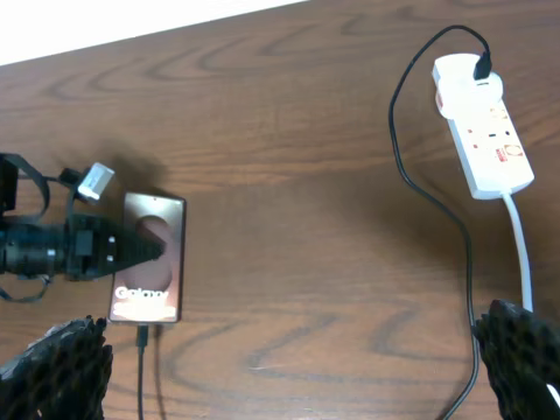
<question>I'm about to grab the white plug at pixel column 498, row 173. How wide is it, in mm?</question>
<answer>70</answer>
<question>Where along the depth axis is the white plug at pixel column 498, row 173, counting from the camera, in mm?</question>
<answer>420</answer>
